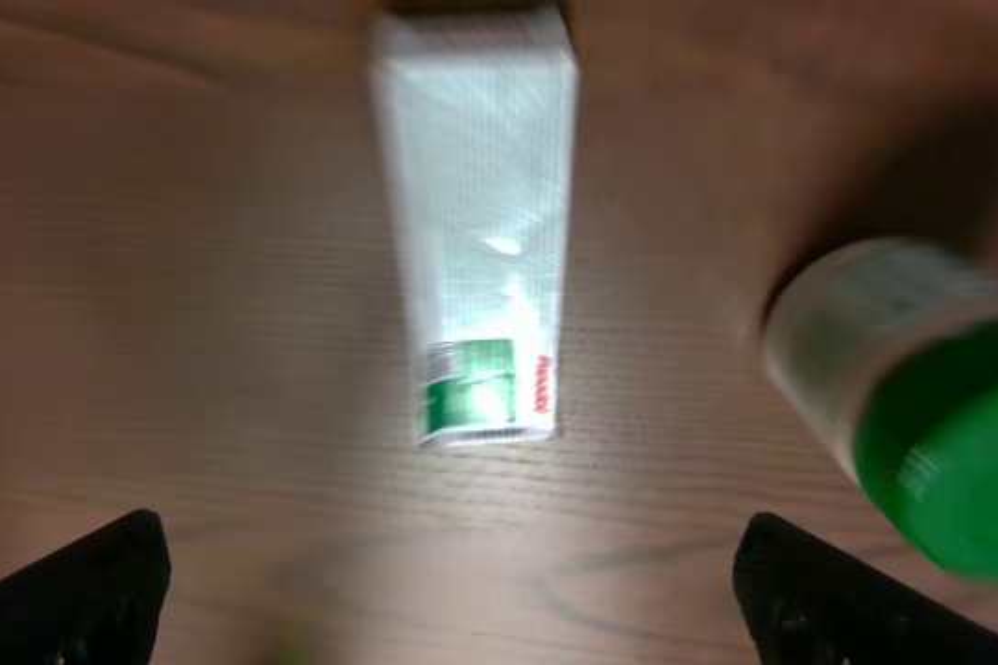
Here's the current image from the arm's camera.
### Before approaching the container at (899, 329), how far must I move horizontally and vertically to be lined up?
12.4 cm right / 0.2 cm up.

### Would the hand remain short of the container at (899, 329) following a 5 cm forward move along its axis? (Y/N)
Y.

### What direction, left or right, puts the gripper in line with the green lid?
Right.

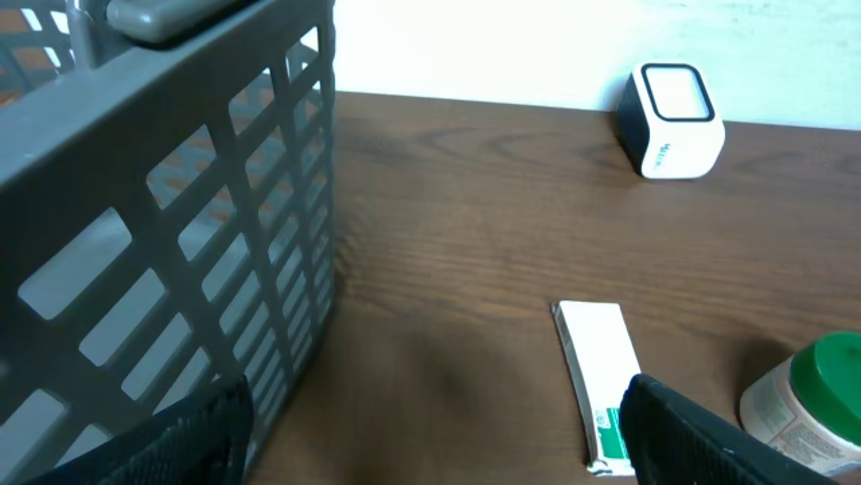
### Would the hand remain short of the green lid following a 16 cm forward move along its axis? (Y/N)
N.

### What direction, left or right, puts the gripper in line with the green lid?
Right.

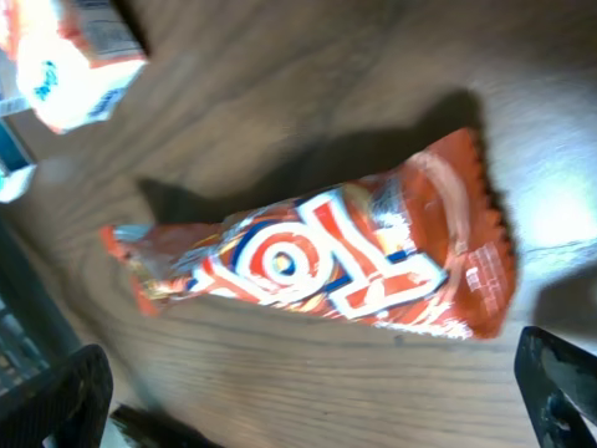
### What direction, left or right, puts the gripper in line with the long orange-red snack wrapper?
Right.

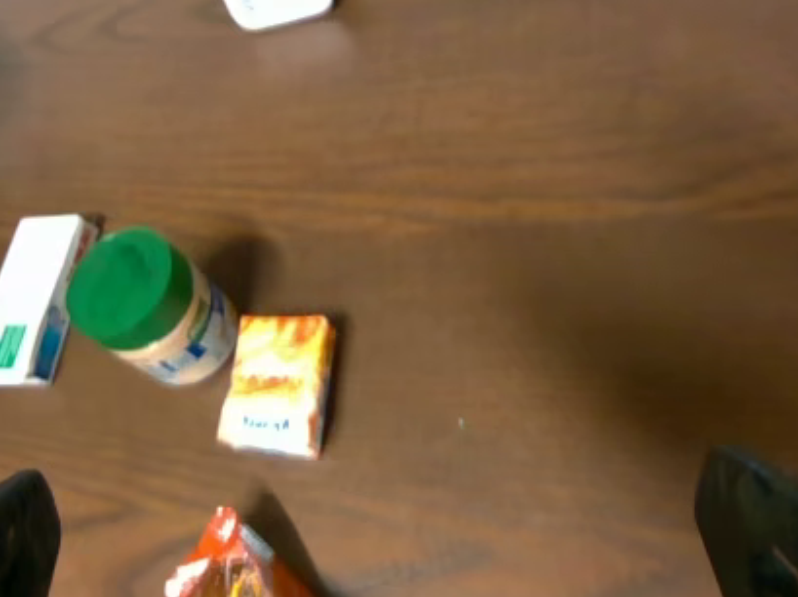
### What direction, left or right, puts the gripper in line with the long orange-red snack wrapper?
Left.

